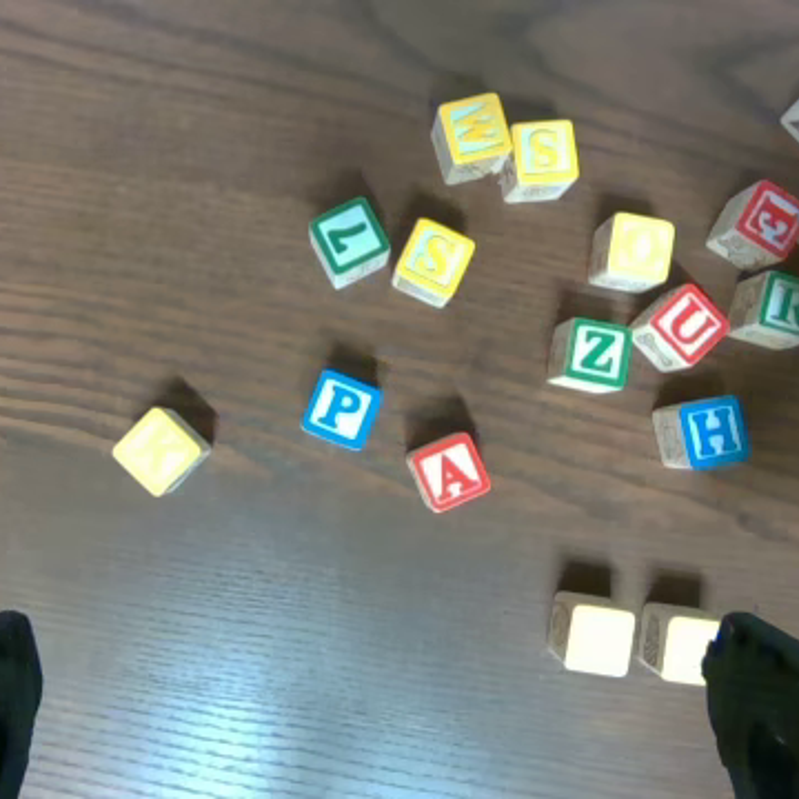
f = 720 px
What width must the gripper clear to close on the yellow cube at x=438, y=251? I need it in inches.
Probably around 1.2 in.
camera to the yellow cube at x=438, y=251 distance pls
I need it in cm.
Approximately 34.2 cm.
